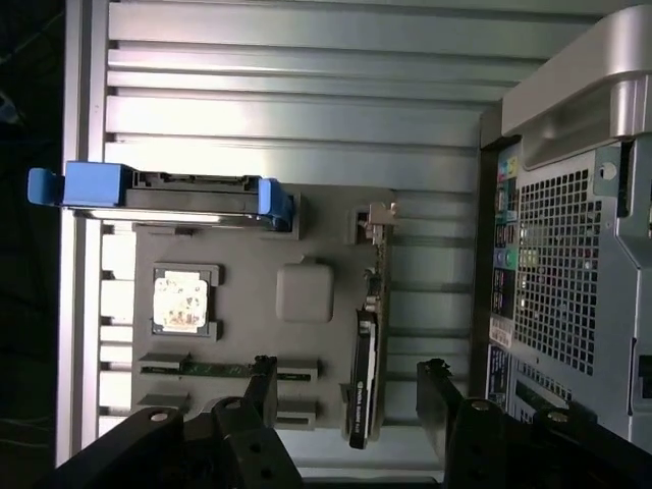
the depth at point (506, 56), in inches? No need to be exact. 13in.
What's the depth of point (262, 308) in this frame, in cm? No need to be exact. 34cm.
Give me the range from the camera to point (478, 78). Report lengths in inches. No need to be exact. 14in.
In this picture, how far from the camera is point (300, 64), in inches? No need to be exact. 14in.
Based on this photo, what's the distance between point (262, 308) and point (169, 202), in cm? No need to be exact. 17cm.
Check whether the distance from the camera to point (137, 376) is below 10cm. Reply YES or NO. NO.
